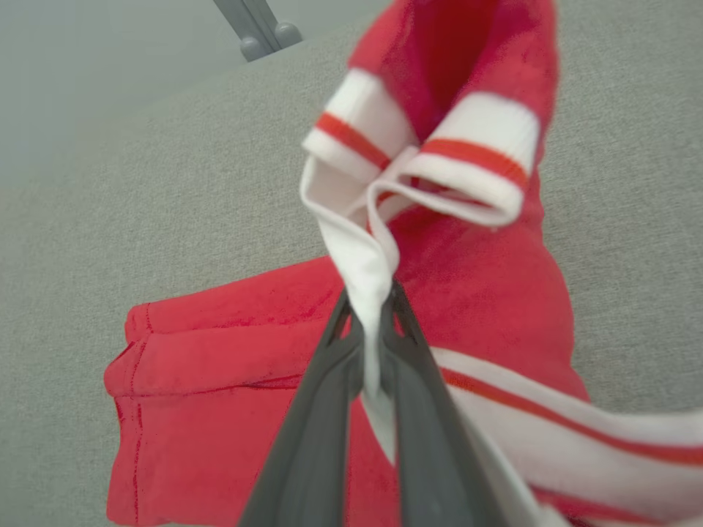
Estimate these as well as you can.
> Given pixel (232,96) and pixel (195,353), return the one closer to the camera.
Pixel (195,353).
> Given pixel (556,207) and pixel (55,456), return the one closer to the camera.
Pixel (556,207).
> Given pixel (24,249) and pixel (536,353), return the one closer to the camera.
Pixel (536,353).
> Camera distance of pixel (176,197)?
12.2 in.
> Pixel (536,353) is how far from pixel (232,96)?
13.2 in.
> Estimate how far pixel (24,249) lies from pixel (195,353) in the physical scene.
11.2 in.
